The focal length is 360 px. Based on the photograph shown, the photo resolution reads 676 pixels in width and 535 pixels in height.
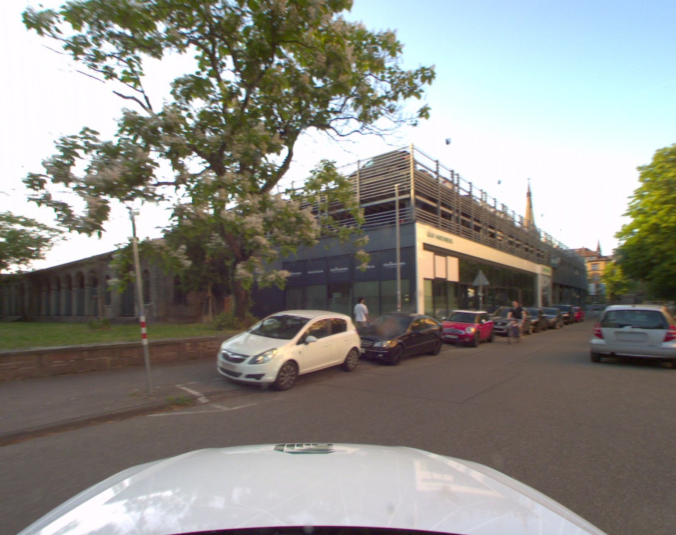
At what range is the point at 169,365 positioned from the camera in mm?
8525

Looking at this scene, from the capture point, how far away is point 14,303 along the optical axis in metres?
43.2

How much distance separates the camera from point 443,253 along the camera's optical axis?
2181 centimetres

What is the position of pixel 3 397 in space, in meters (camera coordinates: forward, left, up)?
(5.30, 5.63, -2.13)

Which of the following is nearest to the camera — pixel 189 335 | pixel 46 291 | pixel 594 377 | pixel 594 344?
pixel 594 377

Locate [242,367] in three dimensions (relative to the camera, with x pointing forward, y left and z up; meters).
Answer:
(6.75, 1.90, -1.92)

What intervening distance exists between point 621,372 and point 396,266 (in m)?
11.6

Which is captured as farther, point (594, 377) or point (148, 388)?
point (594, 377)

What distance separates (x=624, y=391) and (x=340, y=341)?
213 inches

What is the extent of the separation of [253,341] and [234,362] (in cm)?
62

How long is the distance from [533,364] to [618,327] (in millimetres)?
2327

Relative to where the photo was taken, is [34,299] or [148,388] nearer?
[148,388]

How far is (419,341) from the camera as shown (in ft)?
37.7

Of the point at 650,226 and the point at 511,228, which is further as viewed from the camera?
the point at 650,226

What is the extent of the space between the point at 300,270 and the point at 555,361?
1543 centimetres

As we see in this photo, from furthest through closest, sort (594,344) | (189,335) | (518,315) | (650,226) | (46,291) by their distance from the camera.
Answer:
(650,226), (46,291), (518,315), (189,335), (594,344)

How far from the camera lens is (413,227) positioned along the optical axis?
19382 millimetres

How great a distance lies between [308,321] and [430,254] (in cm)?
1395

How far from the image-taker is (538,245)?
40.5m

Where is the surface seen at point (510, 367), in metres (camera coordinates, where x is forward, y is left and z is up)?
(9.53, -4.32, -2.54)

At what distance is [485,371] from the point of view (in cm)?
899

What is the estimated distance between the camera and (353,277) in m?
21.1

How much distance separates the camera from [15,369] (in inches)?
254
